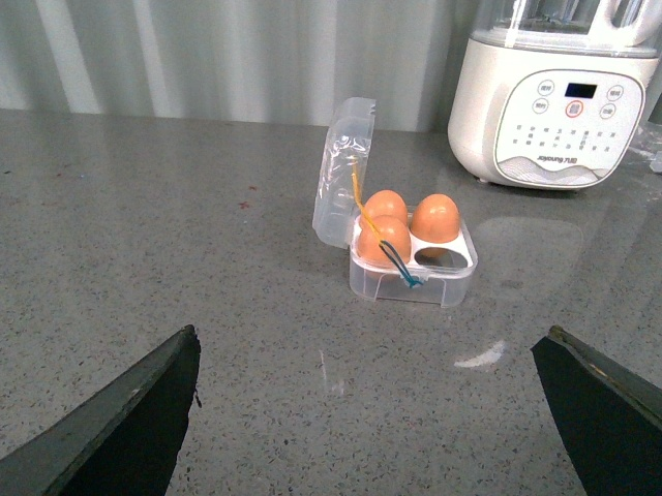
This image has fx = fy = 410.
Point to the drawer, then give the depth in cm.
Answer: Drawer not found.
Depth comparison between the point at x=270, y=353 and the point at x=177, y=184: which is farther?
Answer: The point at x=177, y=184.
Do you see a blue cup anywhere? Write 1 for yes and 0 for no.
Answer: 0
